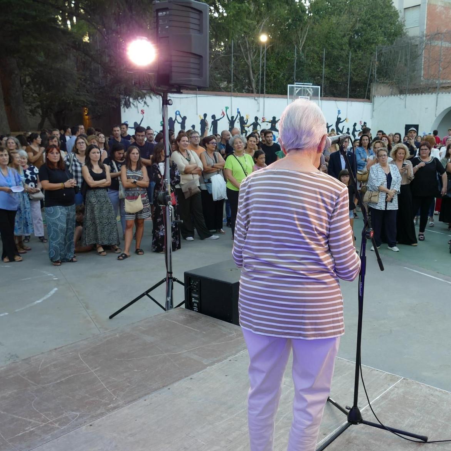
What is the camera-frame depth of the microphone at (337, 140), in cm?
323.6
